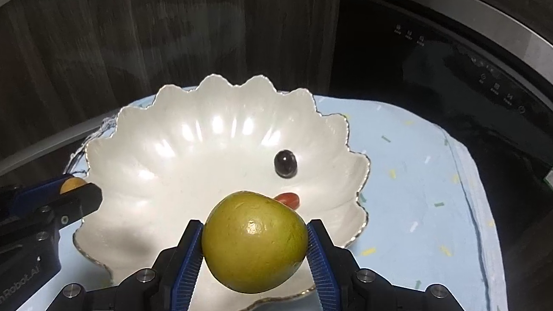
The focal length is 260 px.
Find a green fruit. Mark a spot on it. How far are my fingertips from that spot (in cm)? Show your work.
Where the fingertips would meet: pixel (255, 227), depth ≈ 12.9 cm
Green fruit: pixel (254, 240), depth ≈ 9.2 cm
Forward = object depth − fingertip depth = 9.2 − 12.9 = -3.7 cm
Right of the fingertips ≈ -0.1 cm
Down from the fingertips ≈ -0.6 cm
Distance = √(forward² + right² + down²) = √((-3.7)² + (-0.1)² + (-0.6)²) = 3.7 cm
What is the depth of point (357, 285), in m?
0.067
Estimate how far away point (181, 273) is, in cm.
7.5
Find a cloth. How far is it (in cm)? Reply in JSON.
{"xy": [420, 202], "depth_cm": 25.6}
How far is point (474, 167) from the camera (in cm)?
26.9
